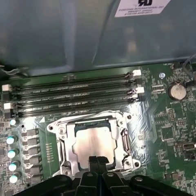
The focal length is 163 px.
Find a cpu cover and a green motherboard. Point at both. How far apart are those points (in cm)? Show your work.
Cpu cover: pixel (69, 143), depth ≈ 18.2 cm
Green motherboard: pixel (166, 134), depth ≈ 19.8 cm
Gap across the image ≈ 11.8 cm
Depth gap = 19.8 − 18.2 = 1.6 cm
Distance = √(gap across the image² + depth gap²) = √(11.8² + 1.6²) = 11.9 cm
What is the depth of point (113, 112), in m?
0.193
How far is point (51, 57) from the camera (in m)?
0.158
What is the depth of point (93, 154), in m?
0.181
